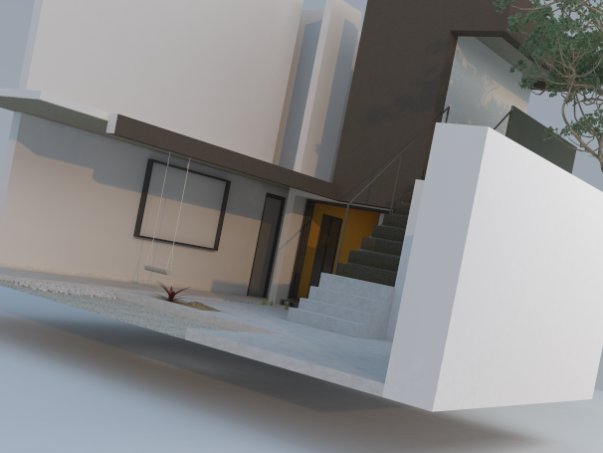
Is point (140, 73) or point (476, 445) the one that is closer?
point (476, 445)

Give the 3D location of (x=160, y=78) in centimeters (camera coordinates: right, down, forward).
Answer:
(-227, -239, 1446)

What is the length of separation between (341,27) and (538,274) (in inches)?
372

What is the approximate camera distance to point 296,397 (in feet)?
34.1

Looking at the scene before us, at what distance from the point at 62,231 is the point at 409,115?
5904 mm

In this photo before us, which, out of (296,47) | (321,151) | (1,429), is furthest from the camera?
(296,47)

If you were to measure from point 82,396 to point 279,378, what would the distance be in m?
3.89

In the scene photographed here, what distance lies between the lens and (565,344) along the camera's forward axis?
9.36 m

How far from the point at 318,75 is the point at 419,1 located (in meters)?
2.42

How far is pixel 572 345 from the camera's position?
31.3 ft

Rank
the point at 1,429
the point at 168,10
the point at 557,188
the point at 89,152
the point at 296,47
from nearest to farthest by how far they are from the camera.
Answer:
the point at 1,429 < the point at 557,188 < the point at 89,152 < the point at 168,10 < the point at 296,47

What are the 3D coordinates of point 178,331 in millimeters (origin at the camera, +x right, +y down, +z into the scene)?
(-1301, 1110, 9337)

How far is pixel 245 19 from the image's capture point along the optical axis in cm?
1585

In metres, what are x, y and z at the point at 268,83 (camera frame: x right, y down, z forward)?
(-0.61, -2.66, 16.57)

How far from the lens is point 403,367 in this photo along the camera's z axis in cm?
725

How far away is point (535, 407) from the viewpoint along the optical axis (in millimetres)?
13735

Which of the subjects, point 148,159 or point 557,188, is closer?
point 557,188

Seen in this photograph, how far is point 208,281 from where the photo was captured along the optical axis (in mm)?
15990

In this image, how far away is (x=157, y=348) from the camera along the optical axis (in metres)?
12.3

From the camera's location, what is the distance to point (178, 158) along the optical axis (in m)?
15.0

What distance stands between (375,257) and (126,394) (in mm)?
5107

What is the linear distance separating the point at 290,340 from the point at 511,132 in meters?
6.67

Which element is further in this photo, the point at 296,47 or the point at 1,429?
the point at 296,47
